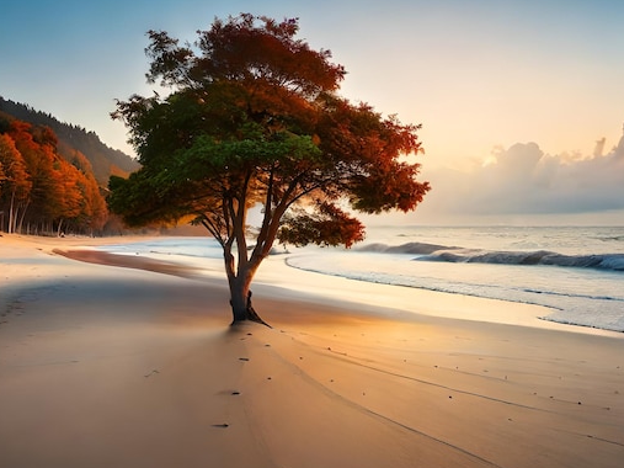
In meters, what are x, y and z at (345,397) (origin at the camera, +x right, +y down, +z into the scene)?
(0.39, 1.94, 5.37)

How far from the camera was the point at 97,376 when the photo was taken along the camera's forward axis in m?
5.76

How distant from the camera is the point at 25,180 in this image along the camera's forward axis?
61.5m

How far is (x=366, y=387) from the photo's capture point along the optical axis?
5810mm

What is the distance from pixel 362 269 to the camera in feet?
112

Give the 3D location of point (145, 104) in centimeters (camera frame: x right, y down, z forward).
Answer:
(-399, -312, 1077)

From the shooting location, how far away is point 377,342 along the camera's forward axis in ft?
31.5

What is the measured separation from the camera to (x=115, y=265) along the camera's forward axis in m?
28.2

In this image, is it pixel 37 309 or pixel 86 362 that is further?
pixel 37 309

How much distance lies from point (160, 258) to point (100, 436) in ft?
123

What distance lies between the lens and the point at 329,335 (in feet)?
33.7

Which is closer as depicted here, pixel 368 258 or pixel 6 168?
pixel 368 258

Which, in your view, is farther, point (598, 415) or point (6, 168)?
point (6, 168)

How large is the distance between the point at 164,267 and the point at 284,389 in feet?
82.8

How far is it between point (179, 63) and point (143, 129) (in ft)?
6.20

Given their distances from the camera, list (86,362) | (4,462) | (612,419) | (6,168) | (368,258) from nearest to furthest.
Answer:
(4,462) → (612,419) → (86,362) → (368,258) → (6,168)

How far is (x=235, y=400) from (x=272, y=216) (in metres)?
6.70

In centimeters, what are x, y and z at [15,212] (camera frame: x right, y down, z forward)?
(-4469, -327, 6778)

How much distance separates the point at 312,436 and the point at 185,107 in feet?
25.2

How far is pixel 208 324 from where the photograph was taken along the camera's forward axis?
1045 centimetres

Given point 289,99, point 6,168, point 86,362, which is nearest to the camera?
point 86,362

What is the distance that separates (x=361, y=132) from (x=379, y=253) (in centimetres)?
5149

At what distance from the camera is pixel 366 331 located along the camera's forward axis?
1111cm
